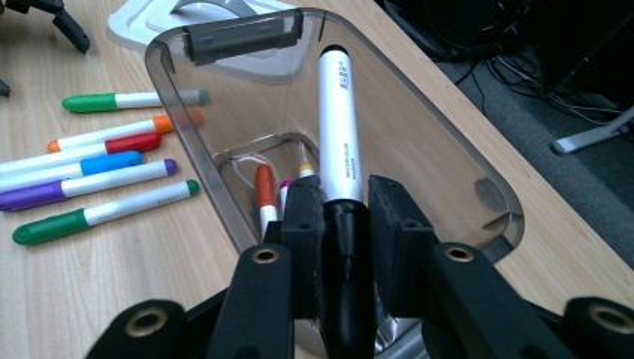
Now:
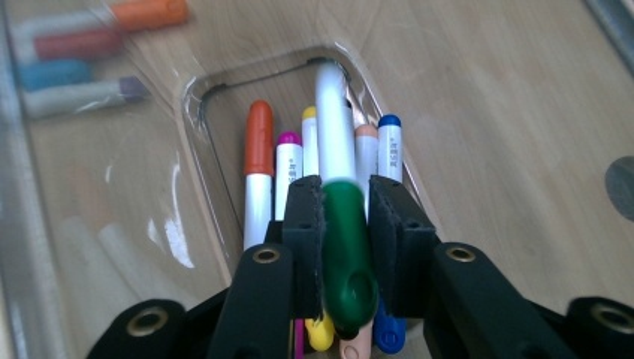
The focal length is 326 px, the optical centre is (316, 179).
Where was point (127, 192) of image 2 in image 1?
[173, 232]
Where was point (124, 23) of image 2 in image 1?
[162, 127]
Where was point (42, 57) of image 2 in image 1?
[110, 151]
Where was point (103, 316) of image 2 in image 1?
hidden
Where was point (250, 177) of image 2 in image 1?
[262, 208]
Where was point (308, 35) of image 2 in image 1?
[280, 126]
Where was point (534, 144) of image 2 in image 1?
[430, 176]
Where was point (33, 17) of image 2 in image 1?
[96, 129]
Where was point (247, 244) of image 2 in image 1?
hidden
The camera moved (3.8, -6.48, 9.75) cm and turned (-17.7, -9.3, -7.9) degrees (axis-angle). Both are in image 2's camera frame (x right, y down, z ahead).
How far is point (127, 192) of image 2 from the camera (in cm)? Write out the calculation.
Same point in image 1: (173, 232)
Lens distortion: small
With the camera's turn undone = (173, 232) rotated by (17.7, 9.3, 7.9) degrees = (233, 115)
Parallax in x = 233 − 127 = 106 px
Pixels from centre = 233 − 316 = -83 px
Depth = (focal length × move right − pixels from centre × move ahead) / parallax = (326 × 3.8 − (-83) × 9.75) / 106 = (1238.8 − (-809.25)) / 106 = 2048.05 / 106 = 19.3 cm
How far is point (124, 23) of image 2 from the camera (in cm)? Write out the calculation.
Same point in image 1: (162, 127)
Lens distortion: small
With the camera's turn undone = (162, 127) rotated by (17.7, 9.3, 7.9) degrees = (226, 3)
Parallax in x = 226 − 124 = 102 px
Pixels from centre = 226 − 316 = -90 px
Depth = (focal length × move right − pixels from centre × move ahead) / parallax = (326 × 3.8 − (-90) × 9.75) / 102 = (1238.8 − (-877.5)) / 102 = 2116.3 / 102 = 20.7 cm
